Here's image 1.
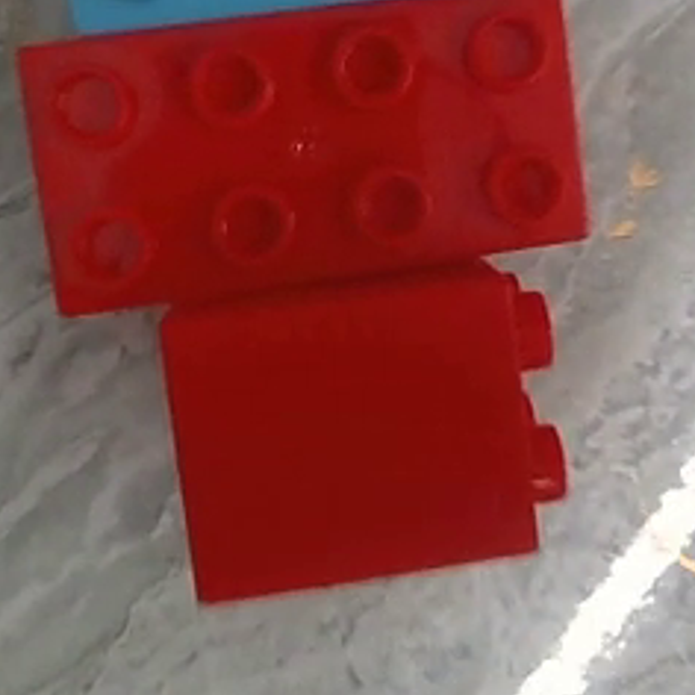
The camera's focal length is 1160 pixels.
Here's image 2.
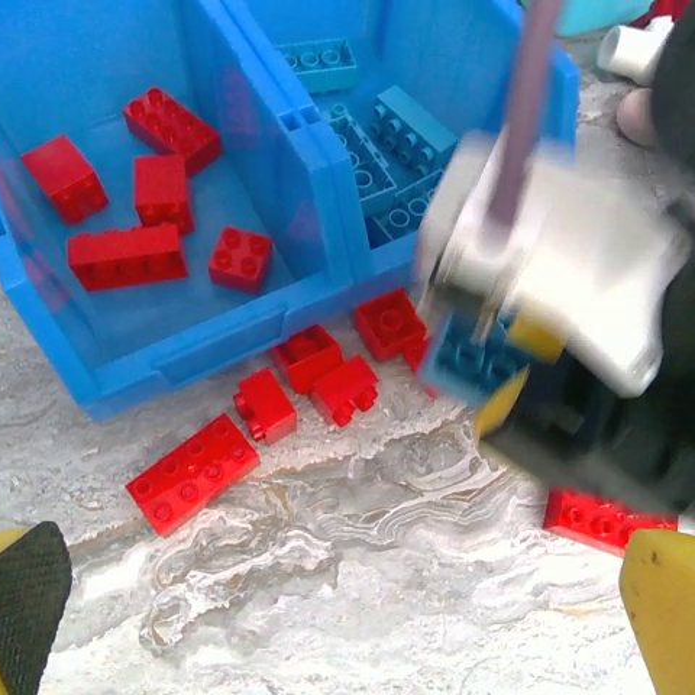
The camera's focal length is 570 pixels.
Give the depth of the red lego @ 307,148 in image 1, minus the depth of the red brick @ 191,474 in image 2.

-16.1 centimeters

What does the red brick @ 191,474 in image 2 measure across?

about 3.4 centimeters

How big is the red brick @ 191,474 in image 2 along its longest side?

about 6.4 centimeters

